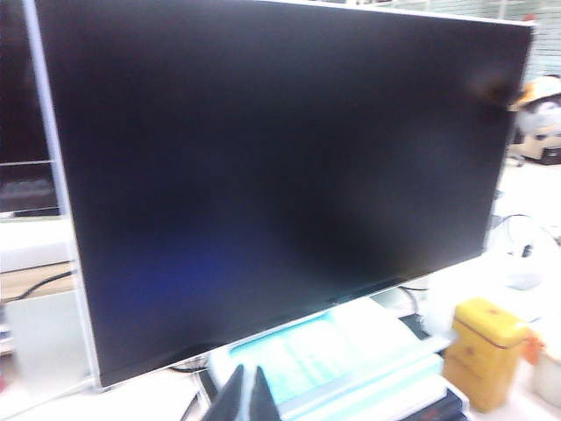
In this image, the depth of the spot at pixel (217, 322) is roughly 39.3 centimeters.
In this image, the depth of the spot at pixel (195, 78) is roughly 30.8 centimeters.
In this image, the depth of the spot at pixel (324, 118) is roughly 37.4 centimeters.
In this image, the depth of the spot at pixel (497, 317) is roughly 52.5 centimeters.
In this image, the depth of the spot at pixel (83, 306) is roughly 32.7 centimeters.
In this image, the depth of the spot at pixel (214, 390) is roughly 52.0 centimeters.
